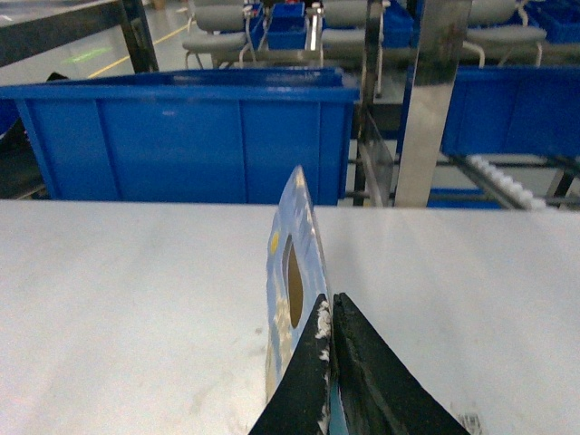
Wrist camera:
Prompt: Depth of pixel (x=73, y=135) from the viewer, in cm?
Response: About 48.7 centimeters from the camera.

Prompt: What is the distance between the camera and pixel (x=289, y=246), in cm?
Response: Maybe 15.9 centimeters.

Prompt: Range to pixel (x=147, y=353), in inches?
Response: It's about 11.2 inches away.

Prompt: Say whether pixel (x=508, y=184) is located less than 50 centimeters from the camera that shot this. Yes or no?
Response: No

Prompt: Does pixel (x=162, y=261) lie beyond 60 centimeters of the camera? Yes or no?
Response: No

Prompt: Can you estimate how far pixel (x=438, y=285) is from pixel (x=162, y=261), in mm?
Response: It's about 270 millimeters.

